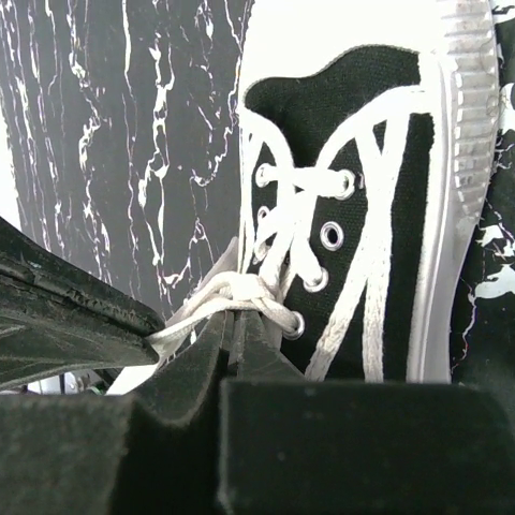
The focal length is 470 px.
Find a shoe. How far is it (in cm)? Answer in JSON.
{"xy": [367, 96], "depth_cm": 13.0}
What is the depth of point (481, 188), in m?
0.14
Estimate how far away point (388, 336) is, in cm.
13.2
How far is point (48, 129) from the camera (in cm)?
45.4
